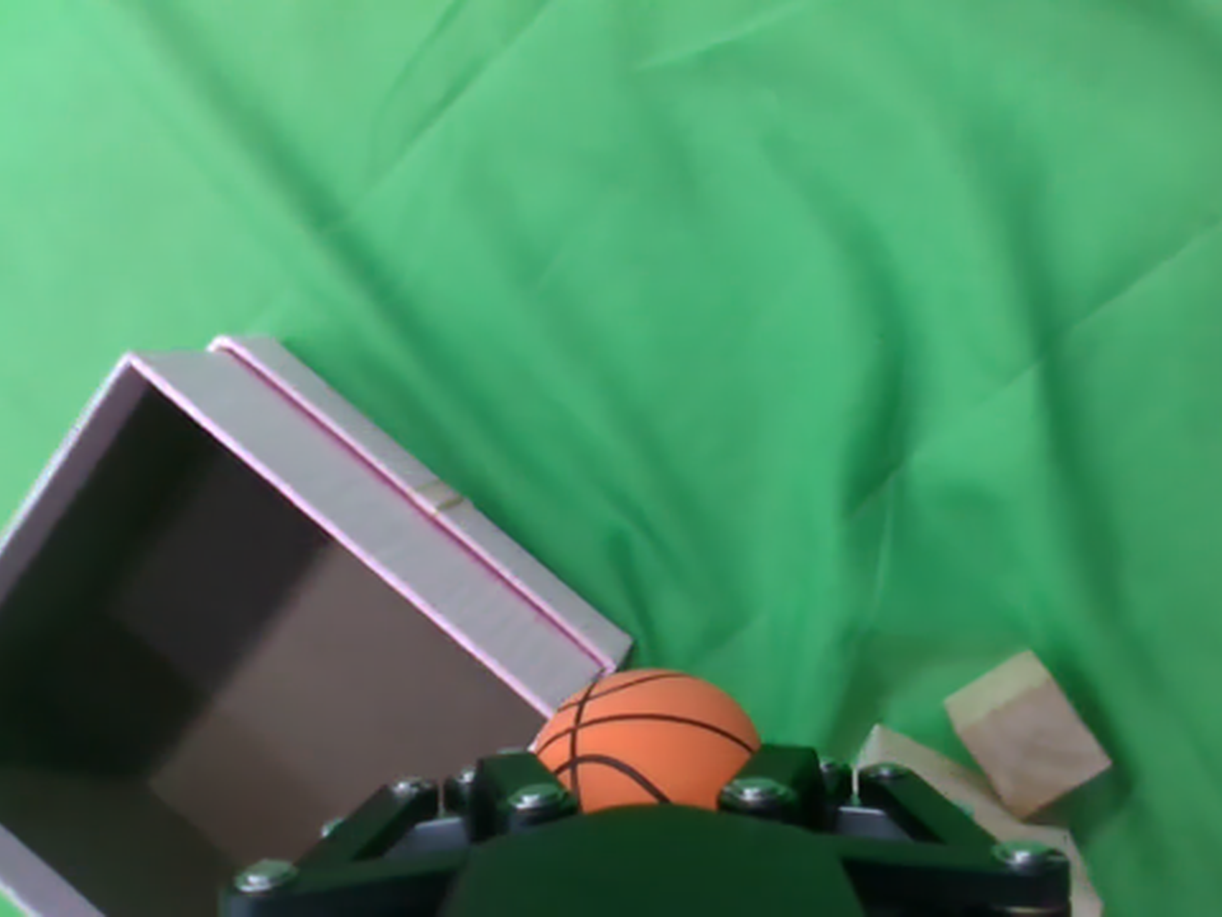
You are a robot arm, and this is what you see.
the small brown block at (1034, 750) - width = 3 cm.
